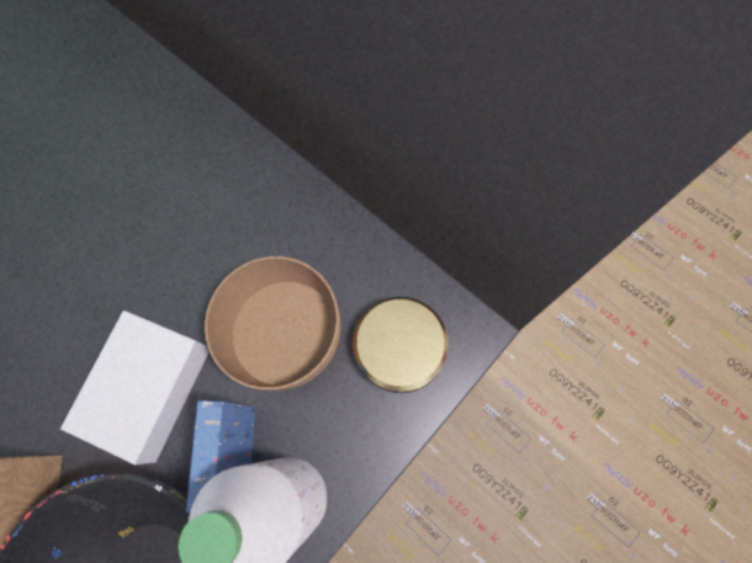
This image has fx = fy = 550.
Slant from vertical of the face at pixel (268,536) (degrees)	27 degrees
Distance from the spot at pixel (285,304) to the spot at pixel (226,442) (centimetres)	14.9 cm
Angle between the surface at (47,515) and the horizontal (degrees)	78 degrees
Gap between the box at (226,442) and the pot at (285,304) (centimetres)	1.7 cm
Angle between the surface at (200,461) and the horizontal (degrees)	0 degrees
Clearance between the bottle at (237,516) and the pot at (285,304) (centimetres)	5.6 cm
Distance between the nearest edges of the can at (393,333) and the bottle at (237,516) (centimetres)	9.1 cm
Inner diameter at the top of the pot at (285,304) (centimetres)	11.3 cm
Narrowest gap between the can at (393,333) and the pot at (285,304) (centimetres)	1.3 cm
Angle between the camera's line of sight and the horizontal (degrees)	74 degrees
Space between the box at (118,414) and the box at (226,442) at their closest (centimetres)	4.7 cm
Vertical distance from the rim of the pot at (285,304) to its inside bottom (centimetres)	5.6 cm
